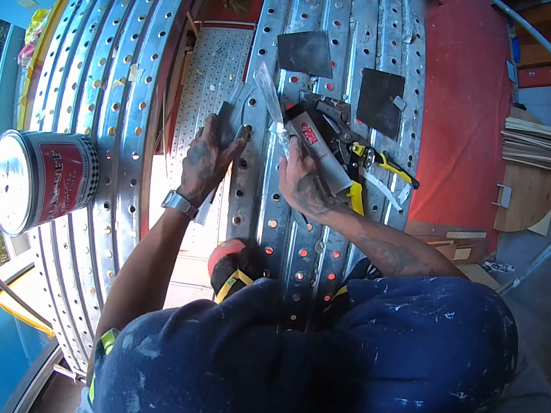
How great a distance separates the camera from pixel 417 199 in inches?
133.86

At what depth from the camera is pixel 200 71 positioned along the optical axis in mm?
1648

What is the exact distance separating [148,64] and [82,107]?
180 millimetres

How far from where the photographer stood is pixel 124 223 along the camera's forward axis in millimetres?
441

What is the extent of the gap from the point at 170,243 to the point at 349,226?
0.255 meters

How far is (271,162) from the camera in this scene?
45.1 centimetres

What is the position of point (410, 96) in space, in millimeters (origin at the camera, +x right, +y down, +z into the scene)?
(290, -246, 447)

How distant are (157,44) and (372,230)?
1.739 ft

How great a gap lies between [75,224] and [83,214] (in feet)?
0.127

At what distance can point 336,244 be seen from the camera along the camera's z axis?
49.4 centimetres

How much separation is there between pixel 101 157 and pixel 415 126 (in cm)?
66.8

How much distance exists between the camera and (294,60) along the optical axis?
0.412 meters

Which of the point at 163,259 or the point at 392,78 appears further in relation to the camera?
the point at 392,78

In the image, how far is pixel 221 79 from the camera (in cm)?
167.7

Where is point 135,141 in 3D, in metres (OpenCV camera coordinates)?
(-0.272, -0.127, 0.416)

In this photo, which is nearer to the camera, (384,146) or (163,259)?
(163,259)

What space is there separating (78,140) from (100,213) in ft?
0.523

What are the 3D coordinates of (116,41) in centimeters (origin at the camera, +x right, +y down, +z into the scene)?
(-35.9, -36.8, 37.3)

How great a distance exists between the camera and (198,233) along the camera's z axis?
1.856 meters

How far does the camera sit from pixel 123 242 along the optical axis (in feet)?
1.471
